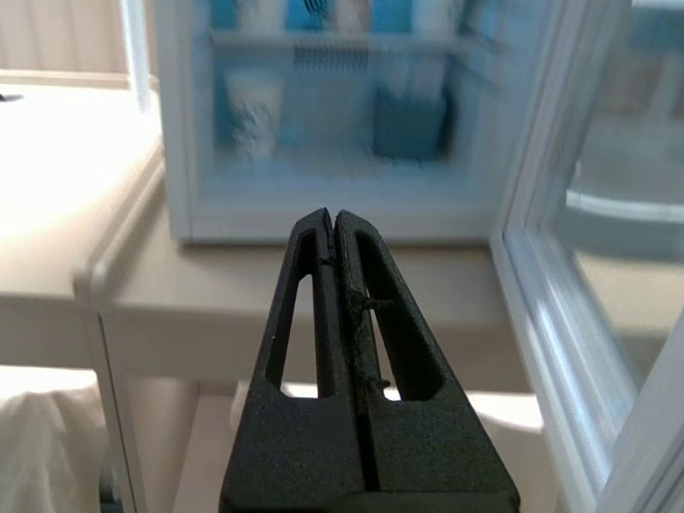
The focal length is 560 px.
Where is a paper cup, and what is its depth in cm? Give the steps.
Position in the image: (256, 87)
Edges: (254, 70), (254, 160)
Apparent size = 160 - 70 = 90 px
True size: about 10.3 cm
Depth = focal length * true size / apparent size = 560 * 10.3 / 90 = 64.1 cm
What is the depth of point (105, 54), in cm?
108.7
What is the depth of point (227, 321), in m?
0.519
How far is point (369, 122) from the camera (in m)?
0.743
